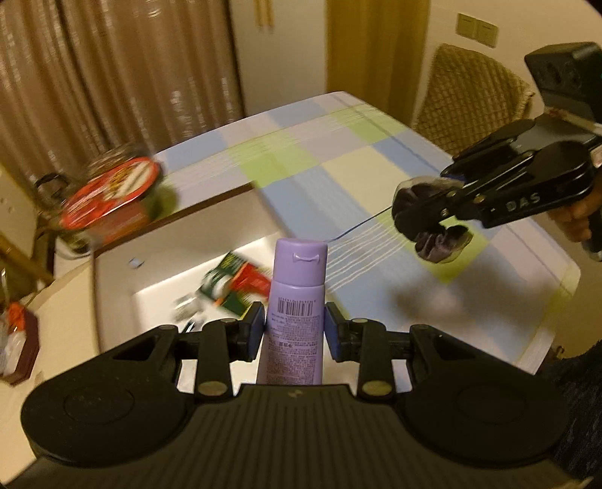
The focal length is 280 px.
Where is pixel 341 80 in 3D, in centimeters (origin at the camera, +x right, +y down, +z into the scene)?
(15.0, -52.4, 80.9)

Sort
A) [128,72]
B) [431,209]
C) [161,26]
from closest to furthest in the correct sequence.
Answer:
1. [431,209]
2. [161,26]
3. [128,72]

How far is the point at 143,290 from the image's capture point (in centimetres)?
38.8

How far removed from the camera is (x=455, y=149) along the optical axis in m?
0.927

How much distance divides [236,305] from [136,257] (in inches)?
6.15

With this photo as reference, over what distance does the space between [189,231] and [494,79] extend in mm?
1014

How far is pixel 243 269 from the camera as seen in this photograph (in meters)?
0.390

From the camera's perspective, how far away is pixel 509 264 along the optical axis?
38.5cm

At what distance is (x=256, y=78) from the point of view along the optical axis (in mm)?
1221

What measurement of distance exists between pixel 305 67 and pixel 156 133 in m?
0.972

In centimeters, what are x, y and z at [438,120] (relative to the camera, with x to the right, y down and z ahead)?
(56.8, -47.4, 94.4)

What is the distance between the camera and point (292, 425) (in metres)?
0.048

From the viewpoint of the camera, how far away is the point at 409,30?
77.7cm

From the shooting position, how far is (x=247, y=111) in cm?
154.8

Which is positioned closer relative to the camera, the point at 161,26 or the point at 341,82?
the point at 341,82

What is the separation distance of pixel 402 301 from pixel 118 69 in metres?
1.512

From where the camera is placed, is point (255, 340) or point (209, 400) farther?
point (255, 340)

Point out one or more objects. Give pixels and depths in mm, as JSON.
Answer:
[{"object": "purple bottle", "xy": [295, 301], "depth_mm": 134}]
